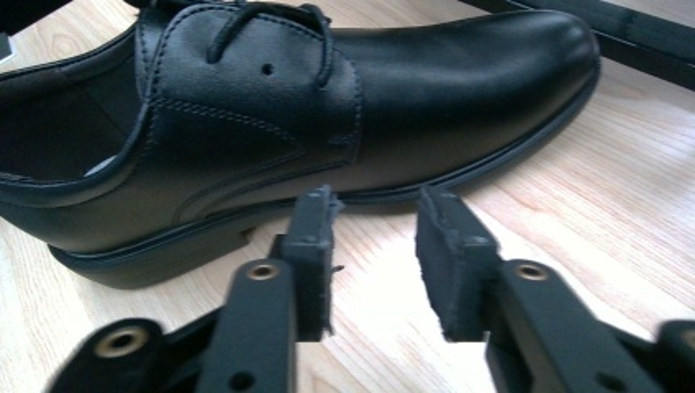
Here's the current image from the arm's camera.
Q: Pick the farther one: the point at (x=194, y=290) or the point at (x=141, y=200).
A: The point at (x=194, y=290).
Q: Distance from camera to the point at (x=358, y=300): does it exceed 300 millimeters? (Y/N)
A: N.
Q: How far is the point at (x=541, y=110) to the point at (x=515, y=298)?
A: 132 millimeters.
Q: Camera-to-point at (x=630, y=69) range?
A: 201 millimeters.
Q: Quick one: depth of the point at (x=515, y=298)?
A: 62 millimeters.
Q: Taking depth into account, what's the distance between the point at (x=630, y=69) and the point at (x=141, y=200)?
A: 259 millimeters.
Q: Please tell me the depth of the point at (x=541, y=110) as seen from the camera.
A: 164 millimeters.
